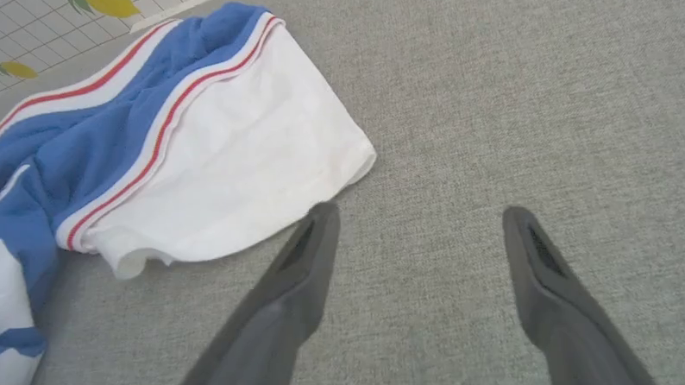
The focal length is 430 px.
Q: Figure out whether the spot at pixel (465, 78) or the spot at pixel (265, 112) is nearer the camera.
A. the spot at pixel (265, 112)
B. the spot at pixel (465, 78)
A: B.
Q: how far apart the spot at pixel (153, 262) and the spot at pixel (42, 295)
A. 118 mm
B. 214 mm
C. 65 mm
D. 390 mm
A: C.
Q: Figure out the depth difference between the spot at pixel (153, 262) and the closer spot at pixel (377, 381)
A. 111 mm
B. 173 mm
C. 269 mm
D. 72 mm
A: D.
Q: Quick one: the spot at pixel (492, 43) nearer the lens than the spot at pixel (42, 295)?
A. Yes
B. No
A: A.
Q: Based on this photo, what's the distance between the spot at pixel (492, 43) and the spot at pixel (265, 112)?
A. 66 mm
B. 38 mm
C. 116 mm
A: C.
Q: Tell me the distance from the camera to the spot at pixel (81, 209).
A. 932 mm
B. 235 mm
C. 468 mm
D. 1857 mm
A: B.
